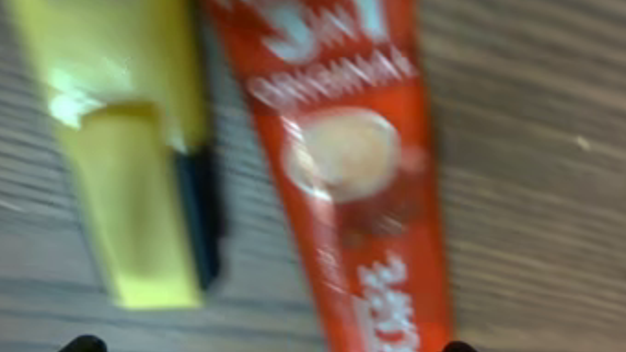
Who's closer to the camera, the yellow highlighter seen at (92, 61) or the point at (602, 96)? Reply in plain English.
The yellow highlighter seen at (92, 61), by the look of it.
The point at (126, 212): less than 0.2 meters from camera? Answer yes or no.
yes
So how far away from us is the point at (188, 109) in this picture? Reply in plain English.
I'd estimate 0.095 meters.
How far back from the lens is the point at (109, 45)? Reply in plain English.
It's 0.084 meters away.
How far is the point at (378, 104) from where the picture was taken? Reply in plain English.
Roughly 0.096 meters from the viewpoint.
